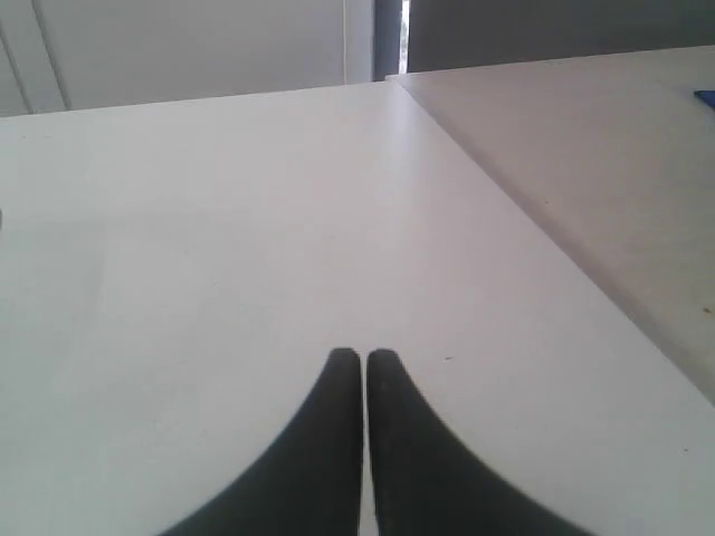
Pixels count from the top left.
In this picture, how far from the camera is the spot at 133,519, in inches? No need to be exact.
10in
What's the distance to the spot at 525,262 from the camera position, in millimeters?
412mm
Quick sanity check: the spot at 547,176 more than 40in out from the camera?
no
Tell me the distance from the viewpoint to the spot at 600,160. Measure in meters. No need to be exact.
0.56m
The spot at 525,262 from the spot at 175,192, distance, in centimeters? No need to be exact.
31cm
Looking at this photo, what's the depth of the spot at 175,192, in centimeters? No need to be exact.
50cm
